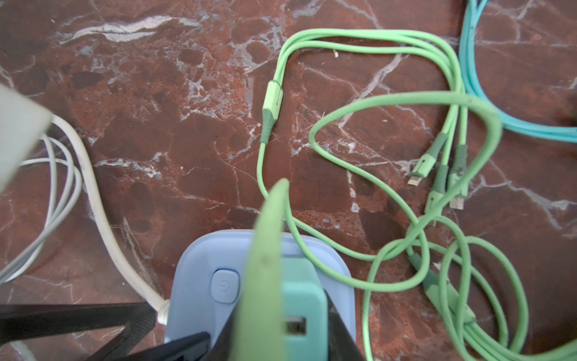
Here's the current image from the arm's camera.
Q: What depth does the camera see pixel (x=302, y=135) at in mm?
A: 149 mm.
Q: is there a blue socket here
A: Yes.
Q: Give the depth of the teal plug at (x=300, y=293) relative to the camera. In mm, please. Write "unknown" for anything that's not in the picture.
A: 65 mm.
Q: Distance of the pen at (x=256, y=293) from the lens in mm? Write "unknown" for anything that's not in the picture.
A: unknown
